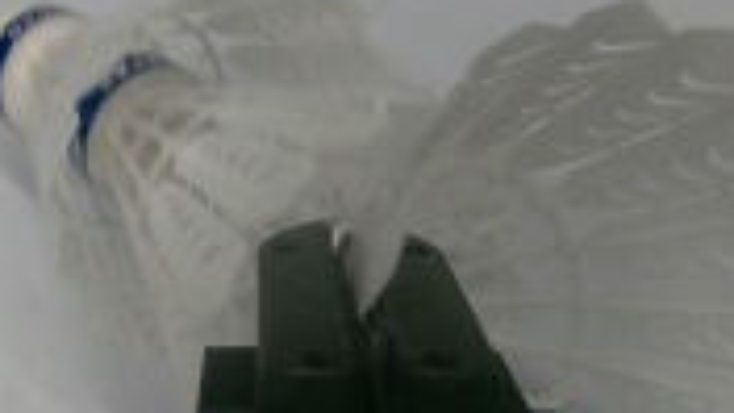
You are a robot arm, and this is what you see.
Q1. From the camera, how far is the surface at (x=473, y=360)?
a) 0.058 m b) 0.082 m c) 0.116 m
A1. b)

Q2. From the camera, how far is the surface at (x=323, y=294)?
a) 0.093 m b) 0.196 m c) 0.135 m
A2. a)

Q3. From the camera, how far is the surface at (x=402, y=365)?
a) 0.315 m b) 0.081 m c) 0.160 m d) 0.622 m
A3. b)

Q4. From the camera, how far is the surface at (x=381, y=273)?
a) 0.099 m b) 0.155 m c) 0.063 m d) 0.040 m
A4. a)

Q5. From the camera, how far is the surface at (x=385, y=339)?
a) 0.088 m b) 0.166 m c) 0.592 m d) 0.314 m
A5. a)

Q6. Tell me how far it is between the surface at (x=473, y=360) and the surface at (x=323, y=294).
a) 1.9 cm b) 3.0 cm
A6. a)

